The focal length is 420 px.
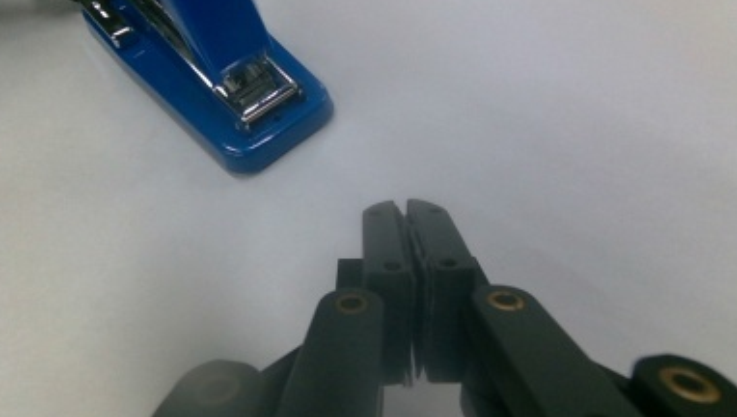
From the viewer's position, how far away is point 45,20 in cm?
19.9

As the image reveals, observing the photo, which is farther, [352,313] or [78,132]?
[78,132]

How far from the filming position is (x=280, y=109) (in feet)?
0.50

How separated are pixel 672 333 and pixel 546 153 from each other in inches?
2.74

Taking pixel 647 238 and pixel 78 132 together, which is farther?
pixel 78 132

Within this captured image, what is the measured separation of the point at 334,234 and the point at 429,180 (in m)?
0.04

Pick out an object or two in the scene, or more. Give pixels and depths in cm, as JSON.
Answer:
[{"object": "stapler", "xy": [234, 124], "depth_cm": 14.9}]

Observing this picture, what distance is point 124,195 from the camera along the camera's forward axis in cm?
15.2

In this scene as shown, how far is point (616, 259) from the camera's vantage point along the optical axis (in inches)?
5.33

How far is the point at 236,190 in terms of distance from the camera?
152 millimetres

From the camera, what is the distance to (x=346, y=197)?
0.15 metres

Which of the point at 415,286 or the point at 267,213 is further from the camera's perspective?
the point at 267,213

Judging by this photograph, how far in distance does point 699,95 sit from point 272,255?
0.574 ft

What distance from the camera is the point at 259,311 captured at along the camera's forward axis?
131mm

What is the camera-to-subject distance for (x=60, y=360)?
0.13m

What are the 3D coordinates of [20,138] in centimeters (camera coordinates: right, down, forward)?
(-14.0, -2.8, 16.6)

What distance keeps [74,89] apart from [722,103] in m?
0.26

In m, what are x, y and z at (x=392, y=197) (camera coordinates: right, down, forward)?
(0.008, -0.004, 0.148)
